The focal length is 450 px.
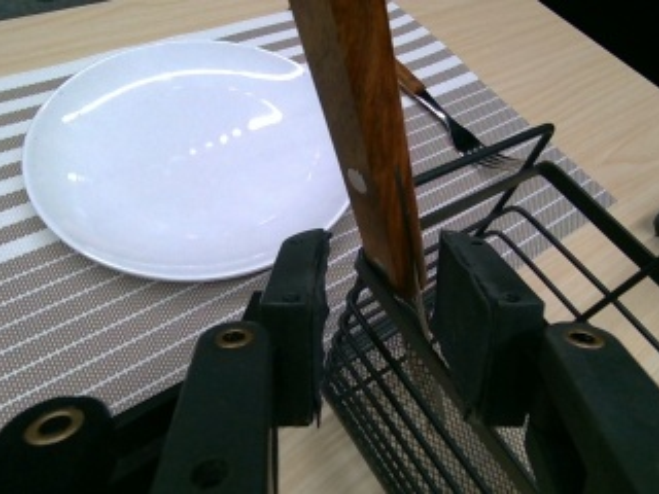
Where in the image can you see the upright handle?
[363, 145]

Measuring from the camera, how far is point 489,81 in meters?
0.379

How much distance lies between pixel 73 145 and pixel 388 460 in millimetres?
254

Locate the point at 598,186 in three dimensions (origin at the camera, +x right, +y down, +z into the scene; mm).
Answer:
(202, -46, 327)

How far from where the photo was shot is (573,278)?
0.282 m

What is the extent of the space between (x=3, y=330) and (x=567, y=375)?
251mm

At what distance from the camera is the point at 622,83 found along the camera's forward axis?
40.4 cm

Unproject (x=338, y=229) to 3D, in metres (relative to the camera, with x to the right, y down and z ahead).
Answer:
(0.006, -0.011, 0.276)

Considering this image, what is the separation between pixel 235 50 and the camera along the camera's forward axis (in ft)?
1.079

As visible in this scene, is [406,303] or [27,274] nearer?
[406,303]

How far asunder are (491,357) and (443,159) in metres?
0.264

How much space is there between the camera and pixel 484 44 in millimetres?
410

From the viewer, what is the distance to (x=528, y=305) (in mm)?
73

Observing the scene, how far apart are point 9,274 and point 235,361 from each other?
9.04 inches

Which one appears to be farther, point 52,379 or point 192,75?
point 192,75

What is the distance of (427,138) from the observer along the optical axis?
1.084 feet

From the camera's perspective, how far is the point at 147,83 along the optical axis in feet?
1.030

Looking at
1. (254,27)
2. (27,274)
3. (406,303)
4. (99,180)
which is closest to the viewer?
(406,303)
